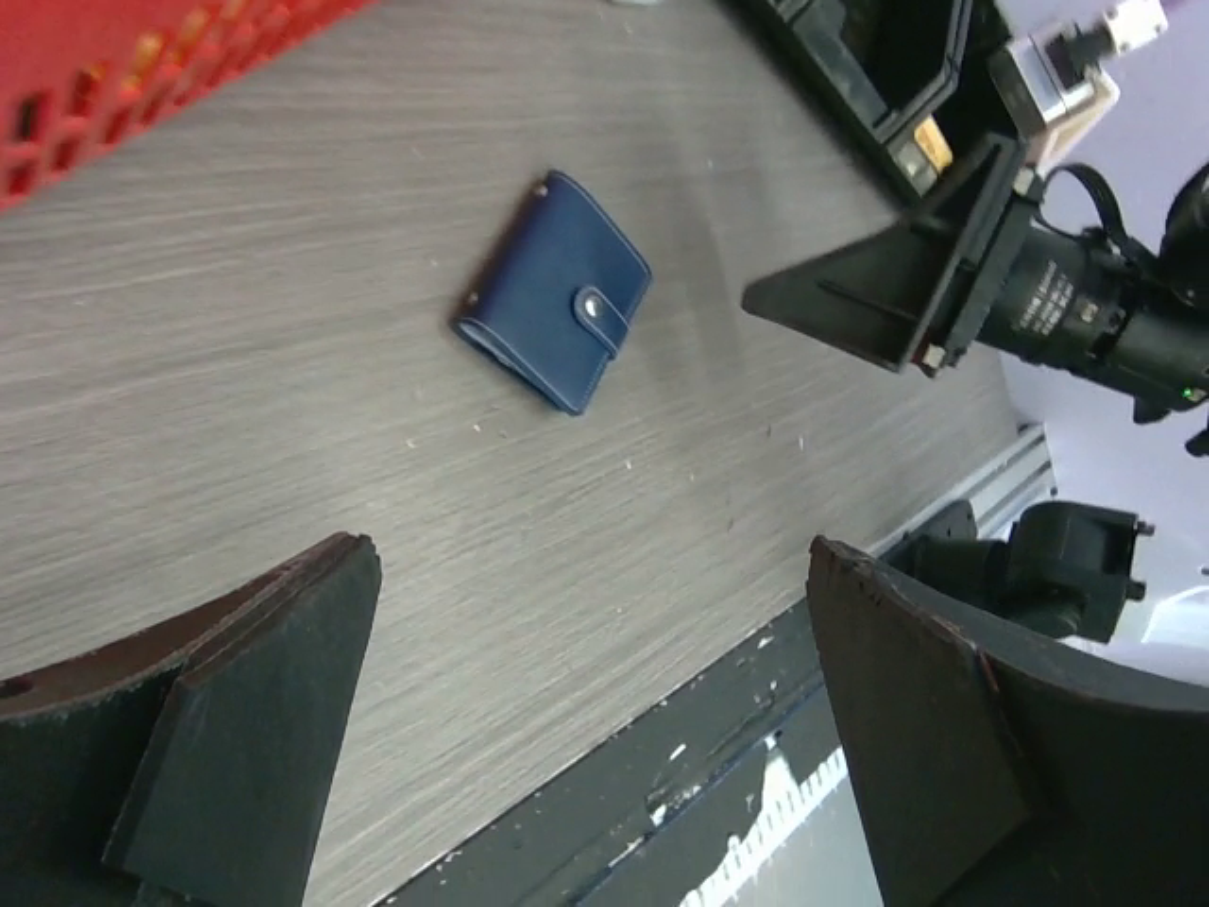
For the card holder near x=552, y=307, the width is 77mm.
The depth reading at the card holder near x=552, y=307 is 359mm.
